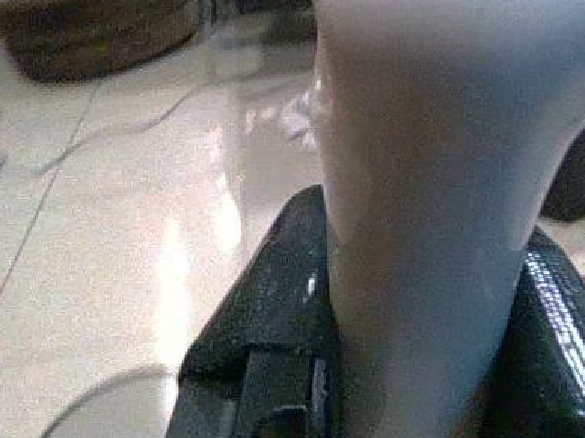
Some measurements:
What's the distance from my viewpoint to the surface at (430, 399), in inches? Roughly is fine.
3 inches
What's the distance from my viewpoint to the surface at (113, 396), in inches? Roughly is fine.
30 inches
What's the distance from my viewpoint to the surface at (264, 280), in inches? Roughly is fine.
3 inches
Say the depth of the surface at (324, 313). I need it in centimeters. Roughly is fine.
6 centimeters
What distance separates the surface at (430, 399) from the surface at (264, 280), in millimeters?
22 millimeters
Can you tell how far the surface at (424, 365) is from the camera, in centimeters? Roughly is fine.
6 centimeters
